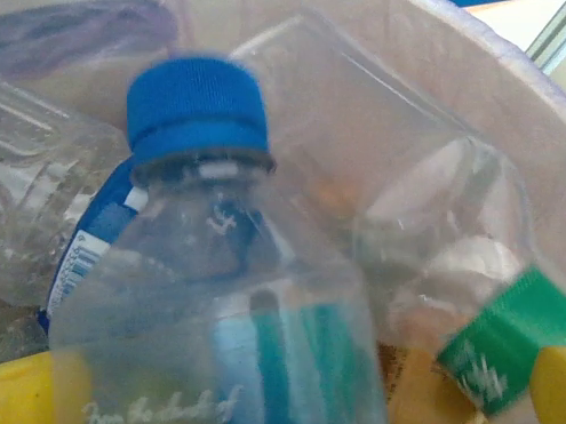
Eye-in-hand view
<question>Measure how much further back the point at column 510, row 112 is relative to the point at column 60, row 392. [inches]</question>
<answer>approx. 3.0 inches</answer>
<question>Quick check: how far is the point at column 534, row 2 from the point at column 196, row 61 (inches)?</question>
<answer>approx. 23.8 inches</answer>
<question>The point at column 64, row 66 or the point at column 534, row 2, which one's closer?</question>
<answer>the point at column 64, row 66</answer>
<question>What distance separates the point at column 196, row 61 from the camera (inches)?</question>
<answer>approx. 3.8 inches</answer>
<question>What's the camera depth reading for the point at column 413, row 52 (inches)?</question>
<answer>approx. 6.6 inches</answer>
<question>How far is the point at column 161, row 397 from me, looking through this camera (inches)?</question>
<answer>approx. 2.8 inches</answer>
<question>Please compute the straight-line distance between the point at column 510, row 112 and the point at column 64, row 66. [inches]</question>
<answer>approx. 6.4 inches</answer>
